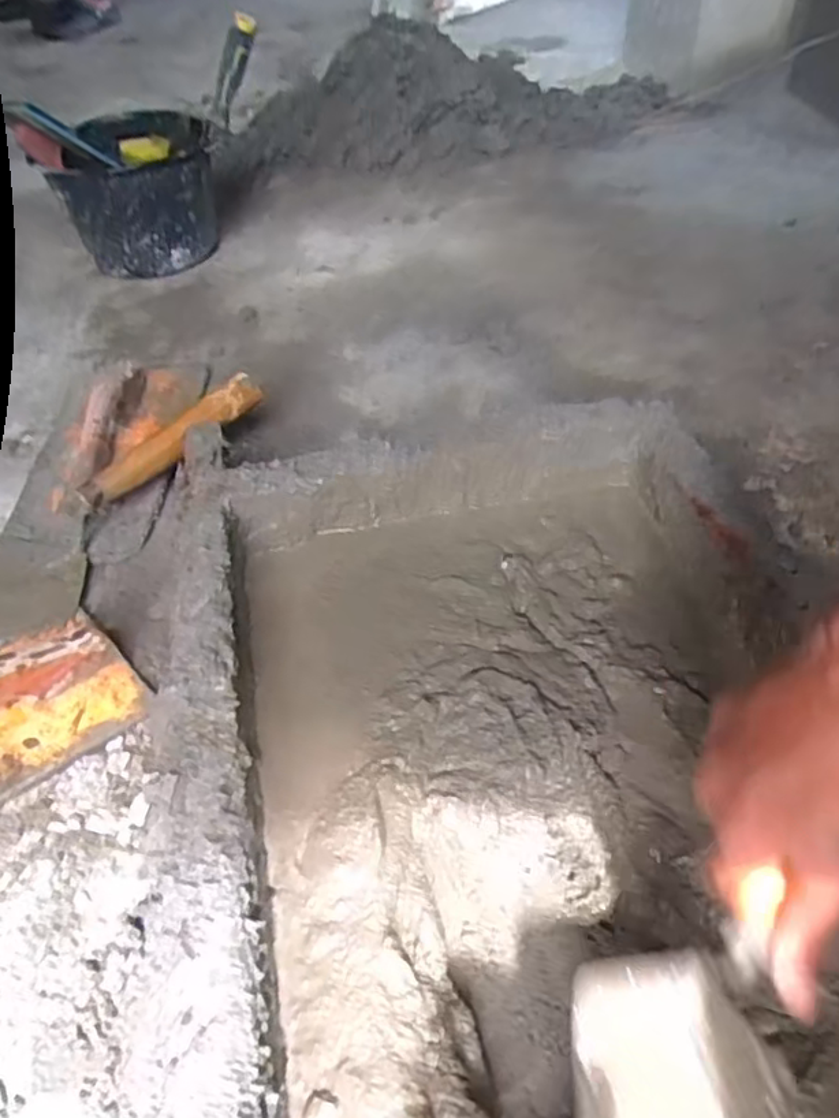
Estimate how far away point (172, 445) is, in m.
0.73
